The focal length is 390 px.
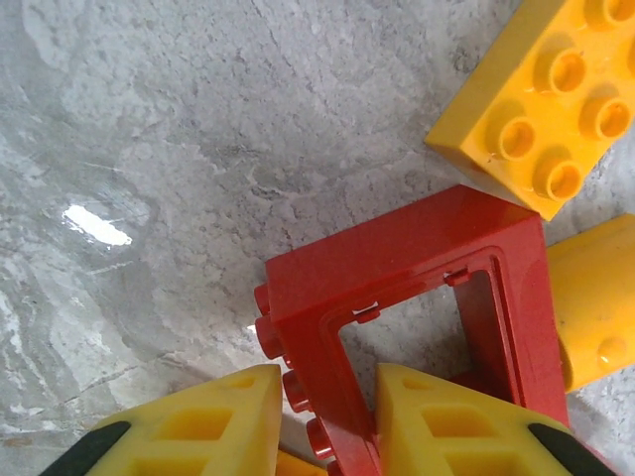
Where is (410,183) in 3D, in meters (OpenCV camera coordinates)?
(0.023, -0.015, 0.104)

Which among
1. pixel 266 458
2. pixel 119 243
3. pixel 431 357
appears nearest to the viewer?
pixel 266 458

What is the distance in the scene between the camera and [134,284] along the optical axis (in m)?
0.099

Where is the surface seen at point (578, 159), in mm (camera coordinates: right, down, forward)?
(59, -18, 89)

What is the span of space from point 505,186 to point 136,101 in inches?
3.38

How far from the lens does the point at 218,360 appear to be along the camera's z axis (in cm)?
11.0

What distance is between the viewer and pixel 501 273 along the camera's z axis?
8.1 cm

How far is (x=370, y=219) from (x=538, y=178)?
41mm

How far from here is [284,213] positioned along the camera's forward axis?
10.0cm

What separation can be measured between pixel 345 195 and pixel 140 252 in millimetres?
54

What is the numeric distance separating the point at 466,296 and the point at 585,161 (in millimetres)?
43

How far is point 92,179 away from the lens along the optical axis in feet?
0.295

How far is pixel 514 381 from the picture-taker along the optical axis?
0.305 feet

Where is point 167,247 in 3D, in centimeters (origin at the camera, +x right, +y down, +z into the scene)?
(-3.9, 0.2, 9.8)

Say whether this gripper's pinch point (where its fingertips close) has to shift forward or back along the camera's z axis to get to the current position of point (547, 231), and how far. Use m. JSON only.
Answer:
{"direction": "forward", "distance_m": 0.023}

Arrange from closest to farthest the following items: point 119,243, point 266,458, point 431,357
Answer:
point 266,458, point 119,243, point 431,357

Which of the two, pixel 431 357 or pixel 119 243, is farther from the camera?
pixel 431 357

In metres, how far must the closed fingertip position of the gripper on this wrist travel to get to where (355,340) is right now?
0.025

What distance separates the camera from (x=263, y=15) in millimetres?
86

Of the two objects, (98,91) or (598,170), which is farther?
(598,170)

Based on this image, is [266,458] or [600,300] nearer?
[266,458]

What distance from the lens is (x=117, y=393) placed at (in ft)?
0.355

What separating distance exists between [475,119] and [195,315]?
8.5 cm

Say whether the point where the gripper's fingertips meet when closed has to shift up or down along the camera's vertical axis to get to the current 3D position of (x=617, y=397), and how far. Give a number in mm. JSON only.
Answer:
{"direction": "down", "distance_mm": 24}

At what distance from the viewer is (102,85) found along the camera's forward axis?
0.277 feet

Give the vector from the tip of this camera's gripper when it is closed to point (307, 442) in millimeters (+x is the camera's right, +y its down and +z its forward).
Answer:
(-6, 31, 32)

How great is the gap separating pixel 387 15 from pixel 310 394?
0.087 m
